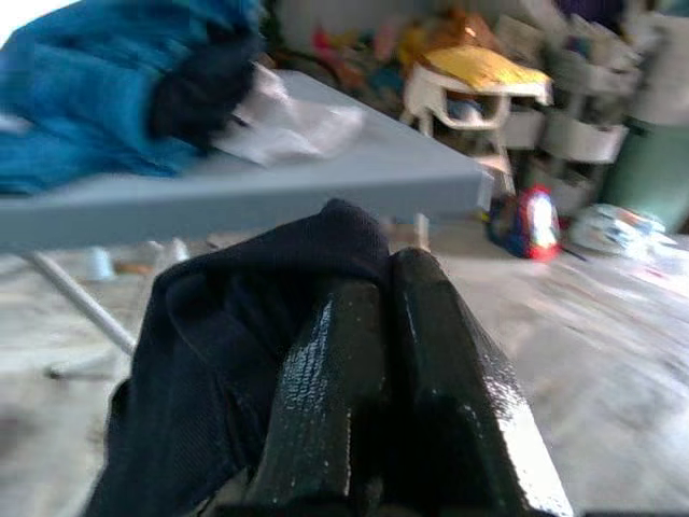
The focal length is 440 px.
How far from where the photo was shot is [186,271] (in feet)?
0.328

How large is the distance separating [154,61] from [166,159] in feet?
0.273

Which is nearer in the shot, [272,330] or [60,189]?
[272,330]

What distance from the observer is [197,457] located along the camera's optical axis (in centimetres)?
8.5

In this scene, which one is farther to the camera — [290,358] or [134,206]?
[134,206]

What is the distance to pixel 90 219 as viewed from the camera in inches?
13.49

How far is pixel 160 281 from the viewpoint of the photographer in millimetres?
106

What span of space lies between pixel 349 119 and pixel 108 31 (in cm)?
25.2

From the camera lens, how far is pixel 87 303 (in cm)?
62.9

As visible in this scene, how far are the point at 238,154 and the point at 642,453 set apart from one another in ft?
3.853

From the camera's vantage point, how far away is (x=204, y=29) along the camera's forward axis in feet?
1.359

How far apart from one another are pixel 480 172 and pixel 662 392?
3.882 feet

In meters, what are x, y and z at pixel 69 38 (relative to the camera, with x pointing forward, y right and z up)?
(0.374, -0.232, 0.179)

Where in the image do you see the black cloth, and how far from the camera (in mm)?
(205, 345), 95 mm

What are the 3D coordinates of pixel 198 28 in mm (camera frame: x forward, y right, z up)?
(411, -134, 207)

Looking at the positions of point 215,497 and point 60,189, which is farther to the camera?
point 60,189

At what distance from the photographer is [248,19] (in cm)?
45.3

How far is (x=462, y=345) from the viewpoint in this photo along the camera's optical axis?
2.49 inches
